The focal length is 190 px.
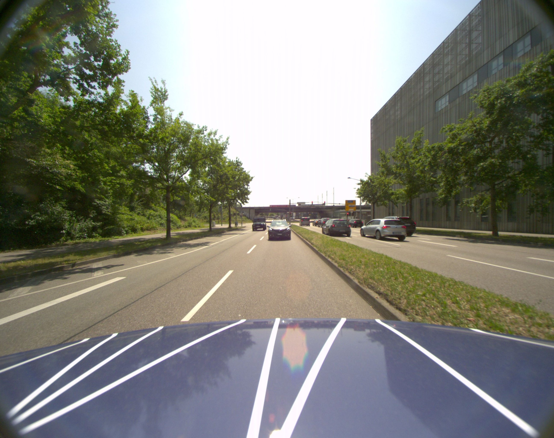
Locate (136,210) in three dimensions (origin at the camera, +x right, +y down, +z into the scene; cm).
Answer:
(-1841, -135, 2531)

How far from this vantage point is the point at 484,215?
22.9m

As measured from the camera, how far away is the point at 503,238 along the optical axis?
14631 millimetres

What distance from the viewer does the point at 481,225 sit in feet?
75.3

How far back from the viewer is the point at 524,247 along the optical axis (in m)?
11.2

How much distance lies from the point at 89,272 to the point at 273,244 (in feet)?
28.2

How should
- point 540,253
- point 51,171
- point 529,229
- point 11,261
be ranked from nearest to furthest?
point 11,261 → point 540,253 → point 51,171 → point 529,229

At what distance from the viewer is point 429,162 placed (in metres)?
17.1

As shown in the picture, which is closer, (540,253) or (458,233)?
(540,253)

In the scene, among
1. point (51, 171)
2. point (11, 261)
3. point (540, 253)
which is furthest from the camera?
point (51, 171)

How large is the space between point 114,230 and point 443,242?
26.2 meters

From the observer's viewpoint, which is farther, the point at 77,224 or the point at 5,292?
the point at 77,224

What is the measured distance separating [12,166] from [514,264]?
2433 centimetres

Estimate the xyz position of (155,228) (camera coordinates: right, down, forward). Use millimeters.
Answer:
(-14602, 884, 23196)

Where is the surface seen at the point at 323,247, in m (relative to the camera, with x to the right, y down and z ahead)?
(2.15, 1.25, 9.11)

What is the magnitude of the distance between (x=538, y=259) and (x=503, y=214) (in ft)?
61.9

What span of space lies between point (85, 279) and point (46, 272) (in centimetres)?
187

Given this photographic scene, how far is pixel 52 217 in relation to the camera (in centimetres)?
1263

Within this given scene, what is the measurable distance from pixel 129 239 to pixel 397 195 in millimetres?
32407

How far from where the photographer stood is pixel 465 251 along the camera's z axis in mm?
9465

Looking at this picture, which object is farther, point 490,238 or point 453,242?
point 490,238

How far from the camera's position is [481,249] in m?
10.1

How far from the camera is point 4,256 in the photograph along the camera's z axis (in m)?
9.25
